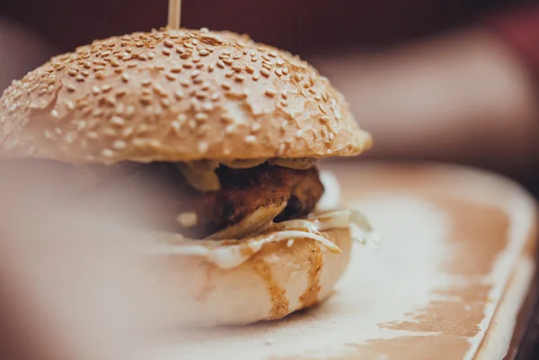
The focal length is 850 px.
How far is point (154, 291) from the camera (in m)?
0.239
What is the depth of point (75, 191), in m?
0.252
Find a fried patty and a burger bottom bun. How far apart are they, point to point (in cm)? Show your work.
Fried patty: at (222, 202), depth ≈ 25.0 cm
Burger bottom bun: at (252, 283), depth ≈ 24.3 cm
Offset in the image plane ≈ 2.5 cm
Depth offset = 25.0 − 24.3 = 0.7 cm
Straight-line distance = √(offset in the image plane² + depth offset²) = √(2.5² + 0.7²) = 2.6 cm
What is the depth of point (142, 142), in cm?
22.7
